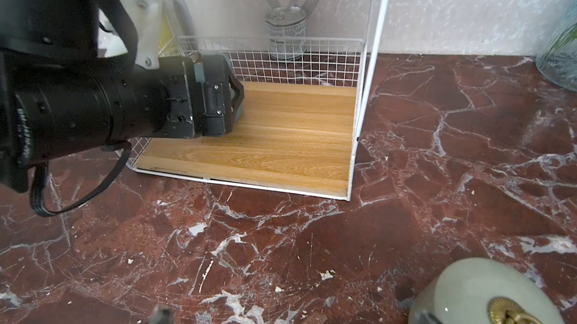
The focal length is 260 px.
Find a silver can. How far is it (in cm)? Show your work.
Location: (285, 19)
Edges: (268, 33), (306, 33)
Apparent size = 306 - 268 = 38 px
Physical size ≈ 6.8 cm
Depth = focal length × physical size / apparent size = 260 × 6.8 / 38 = 46.5 cm
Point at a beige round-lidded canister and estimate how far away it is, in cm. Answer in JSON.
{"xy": [495, 310], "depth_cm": 15.6}
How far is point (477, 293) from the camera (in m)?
0.166
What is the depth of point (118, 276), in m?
0.283
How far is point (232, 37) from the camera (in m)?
0.550
